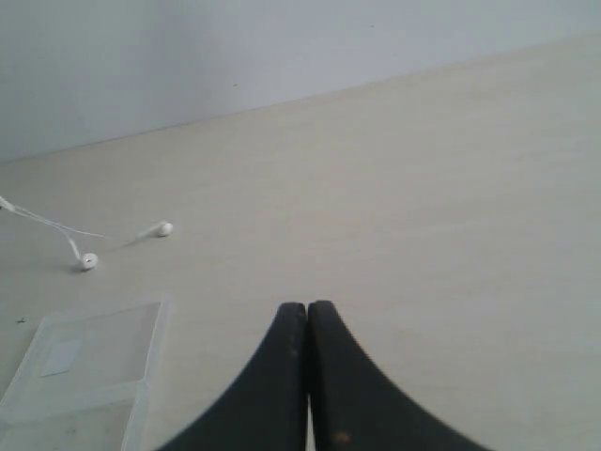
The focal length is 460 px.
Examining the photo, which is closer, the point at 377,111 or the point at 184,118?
the point at 377,111

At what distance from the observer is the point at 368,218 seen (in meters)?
0.433

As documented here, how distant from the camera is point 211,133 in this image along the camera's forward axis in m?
0.681

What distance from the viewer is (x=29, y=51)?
0.674m

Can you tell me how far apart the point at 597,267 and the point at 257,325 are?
24.8 cm

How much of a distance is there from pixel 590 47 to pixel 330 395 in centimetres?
71.0

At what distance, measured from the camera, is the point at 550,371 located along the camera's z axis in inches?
10.89

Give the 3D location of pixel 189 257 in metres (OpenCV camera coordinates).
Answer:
(-0.106, 0.046, 0.447)

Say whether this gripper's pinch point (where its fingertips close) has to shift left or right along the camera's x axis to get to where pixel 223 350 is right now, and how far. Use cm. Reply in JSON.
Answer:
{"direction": "left", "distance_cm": 5.8}

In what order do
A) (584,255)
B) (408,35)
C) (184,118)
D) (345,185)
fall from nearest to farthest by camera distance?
(584,255) → (345,185) → (408,35) → (184,118)

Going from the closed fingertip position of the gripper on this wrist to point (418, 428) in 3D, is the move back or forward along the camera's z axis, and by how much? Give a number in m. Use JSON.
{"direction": "back", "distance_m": 0.055}

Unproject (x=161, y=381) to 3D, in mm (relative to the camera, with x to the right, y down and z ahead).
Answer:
(-100, 123, 336)

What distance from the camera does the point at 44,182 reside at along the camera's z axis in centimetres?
66.9

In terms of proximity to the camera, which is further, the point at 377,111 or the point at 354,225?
the point at 377,111

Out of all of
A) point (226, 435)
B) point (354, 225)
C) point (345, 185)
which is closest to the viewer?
point (226, 435)

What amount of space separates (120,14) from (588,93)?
598 mm

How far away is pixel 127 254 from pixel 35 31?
0.397m

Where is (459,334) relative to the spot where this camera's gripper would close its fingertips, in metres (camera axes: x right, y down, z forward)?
(0.105, 0.049, 0.190)

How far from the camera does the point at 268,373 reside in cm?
8.3

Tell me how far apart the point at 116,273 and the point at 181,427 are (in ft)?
0.648

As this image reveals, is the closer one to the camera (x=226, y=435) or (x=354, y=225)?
(x=226, y=435)

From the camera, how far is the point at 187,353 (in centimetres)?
35.1

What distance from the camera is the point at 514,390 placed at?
0.893ft

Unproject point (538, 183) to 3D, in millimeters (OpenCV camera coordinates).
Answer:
(213, -24, 417)

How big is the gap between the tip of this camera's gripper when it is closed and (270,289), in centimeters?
26.8

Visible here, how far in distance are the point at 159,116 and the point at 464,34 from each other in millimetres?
472

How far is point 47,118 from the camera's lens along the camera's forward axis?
737 millimetres
